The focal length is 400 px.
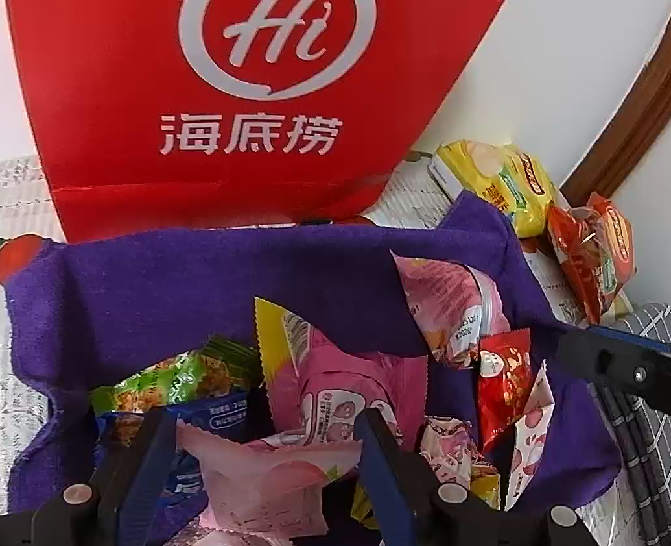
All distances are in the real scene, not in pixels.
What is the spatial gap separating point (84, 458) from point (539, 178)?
0.472m

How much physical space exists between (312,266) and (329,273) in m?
0.013

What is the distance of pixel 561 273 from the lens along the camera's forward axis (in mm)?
392

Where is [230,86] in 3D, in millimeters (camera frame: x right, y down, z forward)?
(-44, -87, 164)

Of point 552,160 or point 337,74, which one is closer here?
point 337,74

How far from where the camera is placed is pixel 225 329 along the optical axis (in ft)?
0.686

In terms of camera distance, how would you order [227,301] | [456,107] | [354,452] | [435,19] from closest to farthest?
1. [354,452]
2. [435,19]
3. [227,301]
4. [456,107]

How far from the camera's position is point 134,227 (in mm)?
226

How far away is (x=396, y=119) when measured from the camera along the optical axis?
0.724 feet

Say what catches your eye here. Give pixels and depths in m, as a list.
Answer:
- green packet [167, 380]: 0.140 m
- purple towel [167, 280]: 0.199 m
- big pink wrapper [335, 390]: 0.141 m
- red paper bag [258, 46]: 0.150 m
- pale pink peach packet [264, 487]: 0.126 m

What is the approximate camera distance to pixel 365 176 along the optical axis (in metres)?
0.262

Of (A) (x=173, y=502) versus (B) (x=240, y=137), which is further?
(B) (x=240, y=137)

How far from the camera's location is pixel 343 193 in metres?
0.270

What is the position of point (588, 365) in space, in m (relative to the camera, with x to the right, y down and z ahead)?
(0.103, 0.033, 0.133)

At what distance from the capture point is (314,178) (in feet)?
0.800

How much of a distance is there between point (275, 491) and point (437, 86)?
0.711 feet

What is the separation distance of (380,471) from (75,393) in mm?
131

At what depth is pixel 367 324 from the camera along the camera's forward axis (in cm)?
24.5
